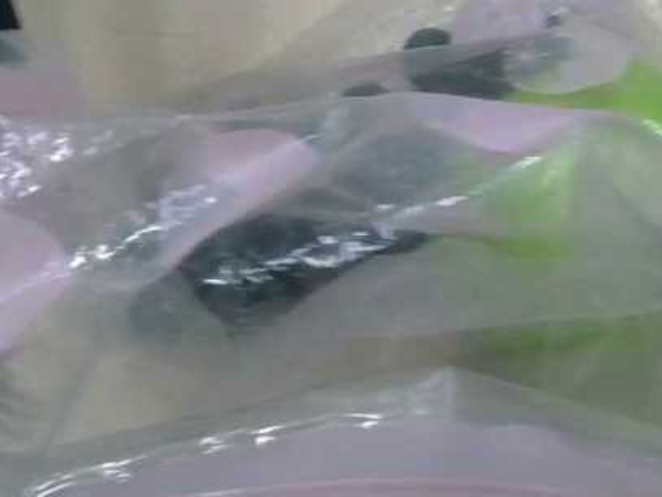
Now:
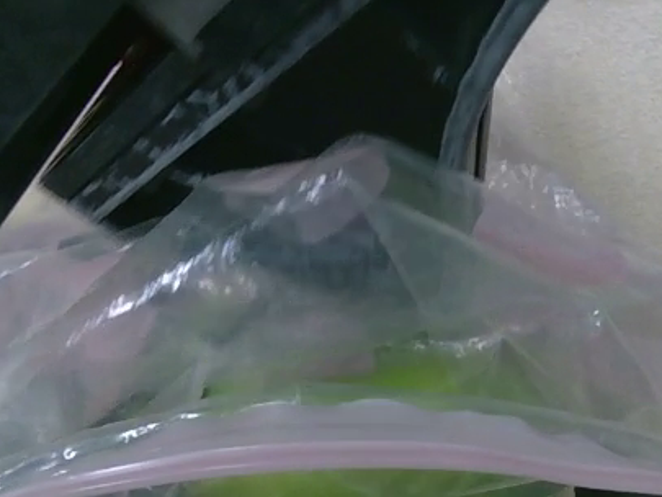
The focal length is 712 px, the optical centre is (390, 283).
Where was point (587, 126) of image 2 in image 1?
out of view
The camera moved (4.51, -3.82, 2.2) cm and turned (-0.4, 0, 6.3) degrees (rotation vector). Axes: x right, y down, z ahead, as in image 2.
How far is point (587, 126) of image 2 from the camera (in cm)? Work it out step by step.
In image 1: out of view, so can't triangulate
Estimated depth ≈ 19.3 cm
